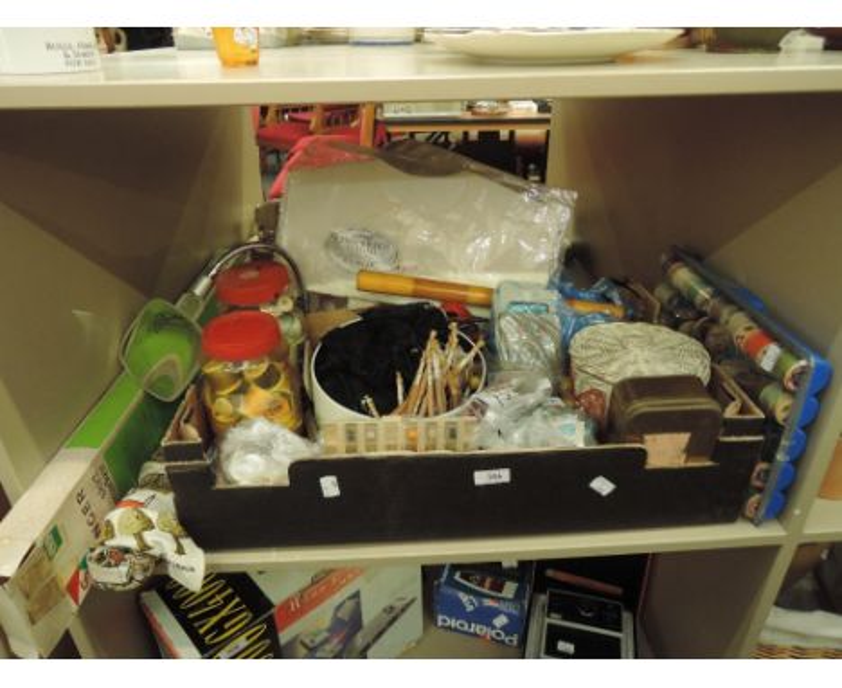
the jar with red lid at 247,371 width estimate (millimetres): 100
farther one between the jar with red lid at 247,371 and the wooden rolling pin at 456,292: wooden rolling pin
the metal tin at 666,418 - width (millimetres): 92
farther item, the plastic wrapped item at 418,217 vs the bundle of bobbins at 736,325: plastic wrapped item
